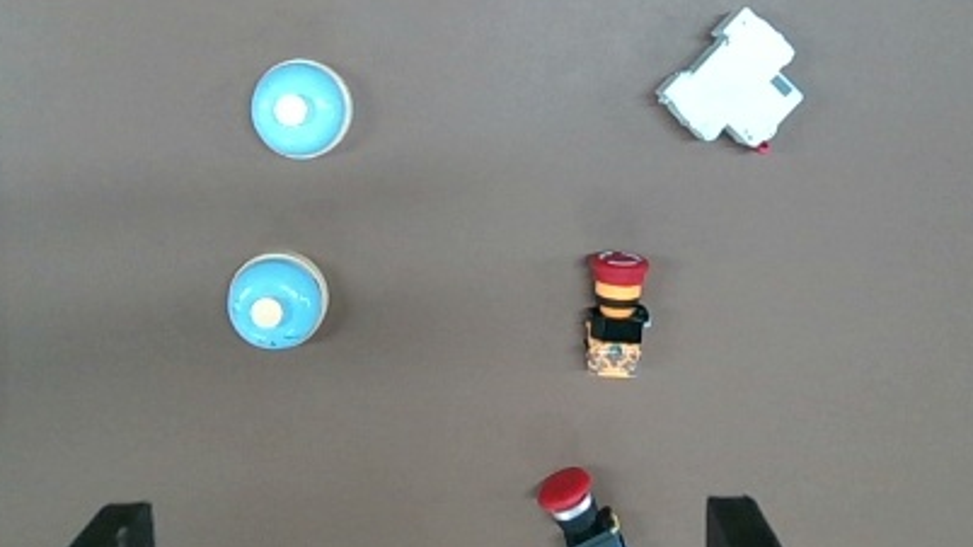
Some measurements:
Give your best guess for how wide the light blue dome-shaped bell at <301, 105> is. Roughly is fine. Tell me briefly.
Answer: I'd say 6 cm.
